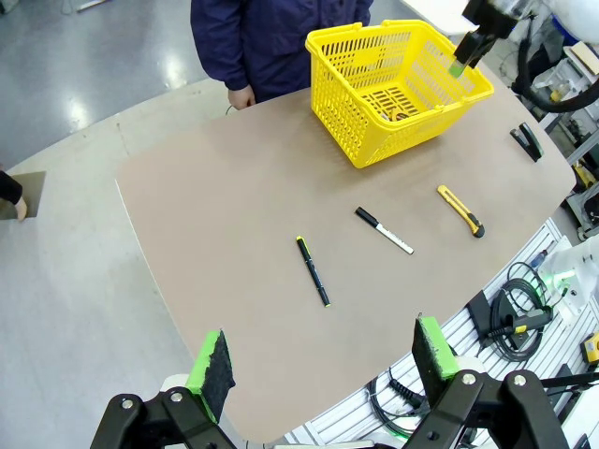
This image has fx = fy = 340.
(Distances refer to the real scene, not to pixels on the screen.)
Question: Could you work out the distance between the spot at (x=259, y=311) and the spot at (x=132, y=278)? Use a full sentence.
Answer: A string stretched from the spot at (x=259, y=311) to the spot at (x=132, y=278) would measure 106.7 cm.

Question: How much farther from the viewer is the spot at (x=153, y=387) than the spot at (x=259, y=311)? Use a full sentence.
Answer: Relative to the camera, the spot at (x=153, y=387) is deeper than the spot at (x=259, y=311) by 66.2 cm.

Question: Compute the depth of the spot at (x=510, y=103) in camera coordinates. Use a full sentence.
Answer: The spot at (x=510, y=103) appears at a camera distance of 90.7 cm.

Question: Which one's nearer, the spot at (x=132, y=278) or the spot at (x=514, y=307)? Use a full sentence.
Answer: Looking at the spot at (x=132, y=278) and the spot at (x=514, y=307), what sits nearer the lens is the spot at (x=514, y=307).

Question: What depth does the camera see the spot at (x=354, y=246) at? Use a full sentence.
Answer: The range from the camera to the spot at (x=354, y=246) is 61.8 cm.

Question: Give the depth of the spot at (x=511, y=253) relative to the camera. Use a full sentence.
Answer: Along the camera's viewing axis, the spot at (x=511, y=253) is 67.0 cm out.

Question: Checking: how far is the spot at (x=354, y=246) from the spot at (x=511, y=253)? Use a full sentence.
Answer: The segment joining the spot at (x=354, y=246) and the spot at (x=511, y=253) has a length of 39.1 cm.

